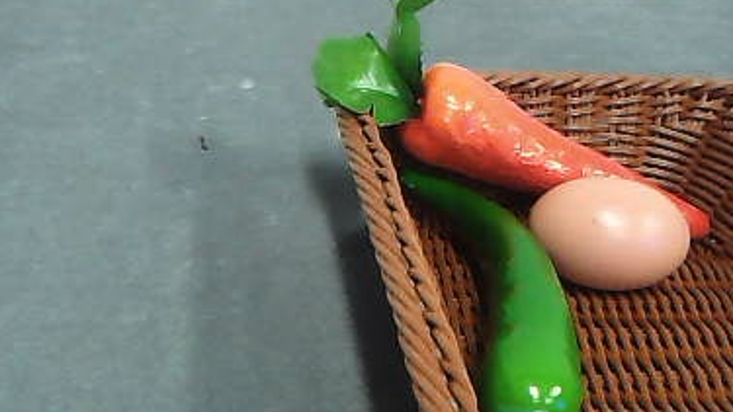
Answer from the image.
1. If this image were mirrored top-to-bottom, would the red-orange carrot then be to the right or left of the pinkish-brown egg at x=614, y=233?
left
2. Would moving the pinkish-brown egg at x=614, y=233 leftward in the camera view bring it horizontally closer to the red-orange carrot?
yes
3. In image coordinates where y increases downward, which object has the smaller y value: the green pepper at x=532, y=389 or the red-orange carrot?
the red-orange carrot
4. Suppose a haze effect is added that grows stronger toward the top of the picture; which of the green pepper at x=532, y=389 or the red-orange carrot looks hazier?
the red-orange carrot
